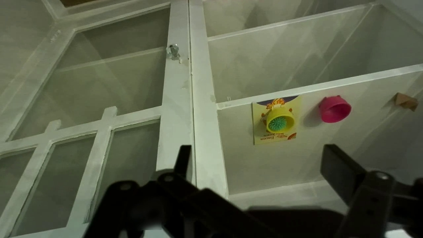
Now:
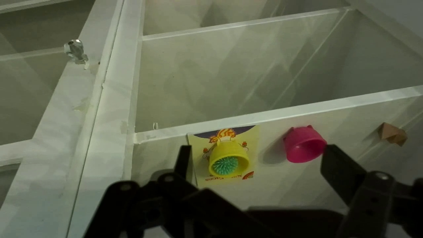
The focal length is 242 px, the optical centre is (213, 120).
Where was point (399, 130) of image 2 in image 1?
[412, 99]
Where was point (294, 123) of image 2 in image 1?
[327, 93]
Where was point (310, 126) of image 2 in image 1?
[338, 96]
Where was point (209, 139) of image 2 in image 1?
[266, 106]
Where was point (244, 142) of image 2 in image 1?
[290, 108]
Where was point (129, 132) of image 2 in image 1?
[215, 101]
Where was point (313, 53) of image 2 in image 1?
[344, 42]
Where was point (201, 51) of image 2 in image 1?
[251, 46]
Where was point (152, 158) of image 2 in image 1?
[227, 121]
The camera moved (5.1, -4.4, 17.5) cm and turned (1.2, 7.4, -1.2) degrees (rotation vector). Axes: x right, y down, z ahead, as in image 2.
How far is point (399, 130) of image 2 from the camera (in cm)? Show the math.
Same point in image 1: (412, 99)
Lens distortion: small
With the camera's turn undone = (412, 99) rotated by (-1.2, -7.4, 1.2) degrees = (364, 109)
Parallax in x = 364 - 399 = -35 px
Pixels from centre = 364 - 213 = 151 px
Depth = (focal length * move right - pixels from centre * move ahead) / parallax = (242 * 5.1 - 151 * 17.5) / (-35) = (1234.2 - 2642.5) / (-35) = -1408.3 / (-35) = 40.2 cm
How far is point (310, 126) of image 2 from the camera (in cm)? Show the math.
Same point in image 1: (338, 96)
Lens distortion: small
With the camera's turn undone = (338, 96) rotated by (-1.2, -7.4, 1.2) degrees = (301, 104)
Parallax in y = 104 - 126 = -22 px
Pixels from centre = 104 - 120 = -16 px
Depth = (focal length * move down - pixels from centre * move ahead) / parallax = (242 * (-4.4) - (-16) * 17.5) / (-22) = (-1064.8 - (-280)) / (-22) = -784.8 / (-22) = 35.7 cm
